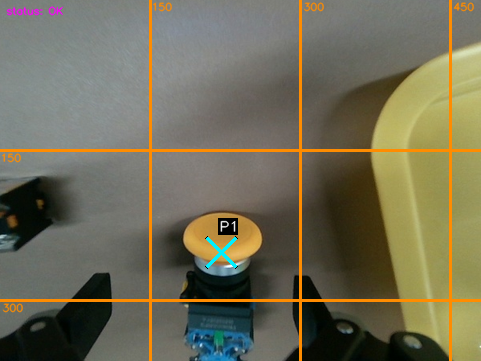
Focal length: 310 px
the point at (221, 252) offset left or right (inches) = right by 0.3
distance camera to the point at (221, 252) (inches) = 5.4
